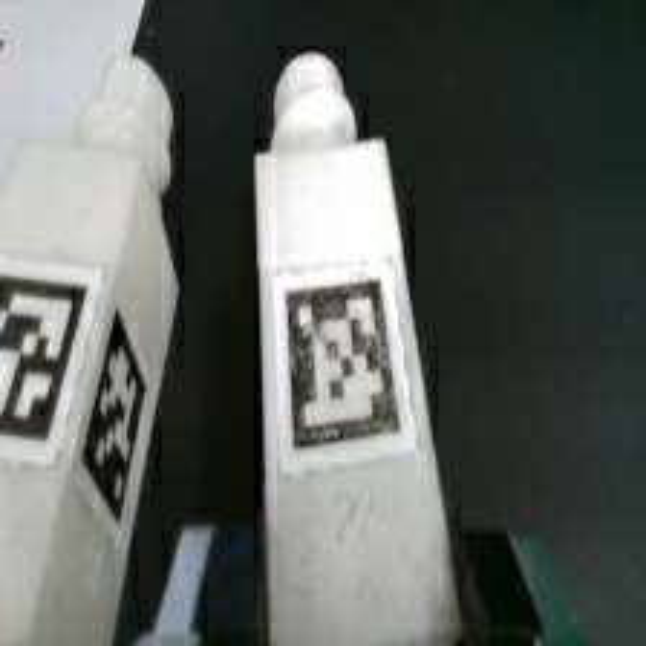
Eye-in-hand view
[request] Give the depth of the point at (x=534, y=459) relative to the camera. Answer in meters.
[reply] 0.114
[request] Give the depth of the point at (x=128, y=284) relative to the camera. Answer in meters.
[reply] 0.099
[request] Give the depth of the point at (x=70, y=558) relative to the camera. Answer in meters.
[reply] 0.082
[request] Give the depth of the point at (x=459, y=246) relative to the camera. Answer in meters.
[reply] 0.136
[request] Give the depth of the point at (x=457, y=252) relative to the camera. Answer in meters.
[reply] 0.135
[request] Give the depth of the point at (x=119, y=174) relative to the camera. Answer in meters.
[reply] 0.103
